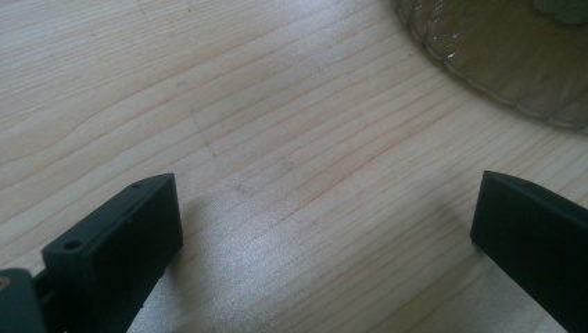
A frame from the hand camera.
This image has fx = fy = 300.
- viewer distance to pixel x=50, y=165: 108 millimetres
- pixel x=501, y=299 distance from viewpoint: 90 millimetres
- viewer distance to pixel x=512, y=165: 108 millimetres
- pixel x=97, y=136 distance from viewpoint: 113 millimetres
- pixel x=203, y=110 depth: 118 millimetres
- direct distance pixel x=97, y=136–pixel x=384, y=143: 108 millimetres
- distance camera to pixel x=384, y=143: 112 millimetres
